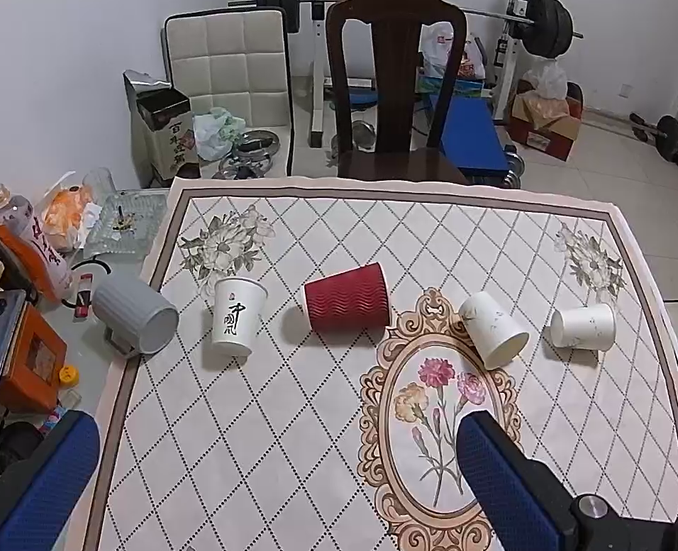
How far is point 328,13 from me, looking through this camera, in centimeters?
105.0
From point 421,450, how far is point 331,57, in centimeters?
105.1
point 500,153 or point 78,224 nearer to camera
point 78,224
If I'm looking through this camera, how far away is point 440,476, in centimeters?
46.5
Depth comparison between point 620,459 and point 331,57: which is farther?
point 331,57
